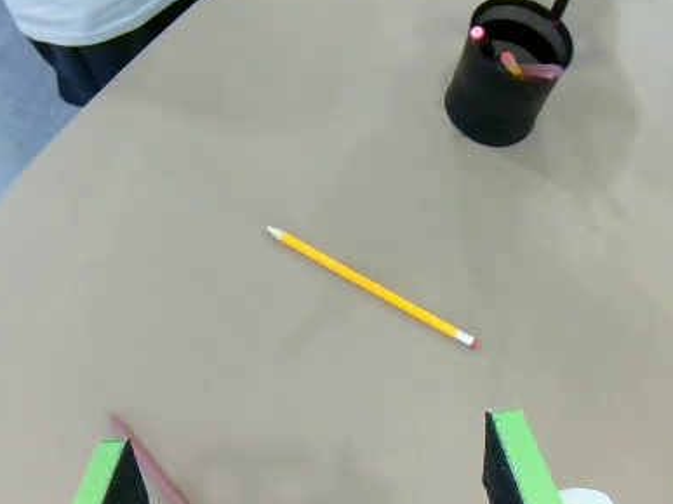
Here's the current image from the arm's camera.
Please tell me the depth of point [202, 96] as seen from the camera. Use m. Digits only. Answer: 0.534
Point [190, 132] — depth? Use m. Digits only. Answer: 0.520
please estimate depth for point [338, 348]
Use m. Digits only. Answer: 0.463
